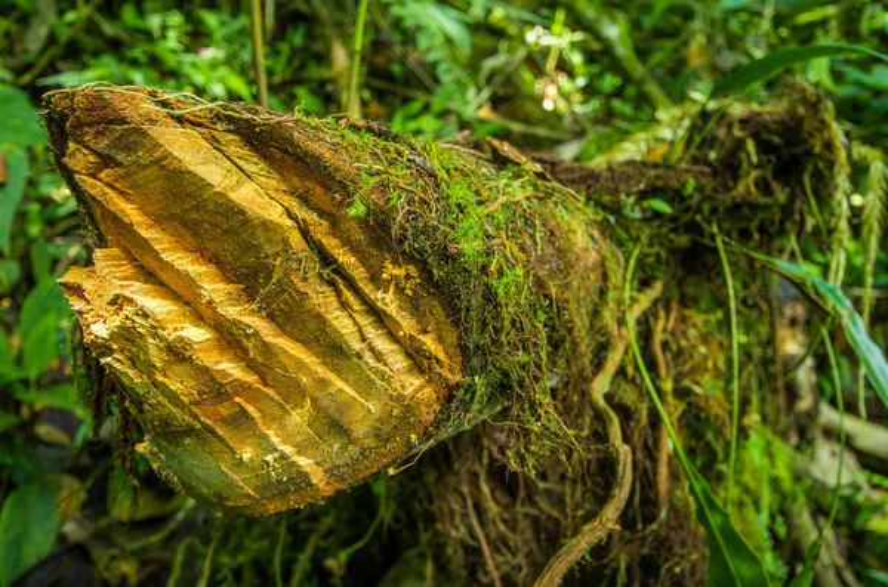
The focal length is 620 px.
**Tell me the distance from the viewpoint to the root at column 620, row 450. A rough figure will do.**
42 cm

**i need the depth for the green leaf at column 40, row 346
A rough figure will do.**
65 cm

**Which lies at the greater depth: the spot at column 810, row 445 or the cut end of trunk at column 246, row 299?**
the spot at column 810, row 445

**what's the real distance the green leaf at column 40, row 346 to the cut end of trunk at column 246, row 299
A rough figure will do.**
45 cm

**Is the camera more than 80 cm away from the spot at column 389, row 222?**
no

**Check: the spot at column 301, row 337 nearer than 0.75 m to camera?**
yes

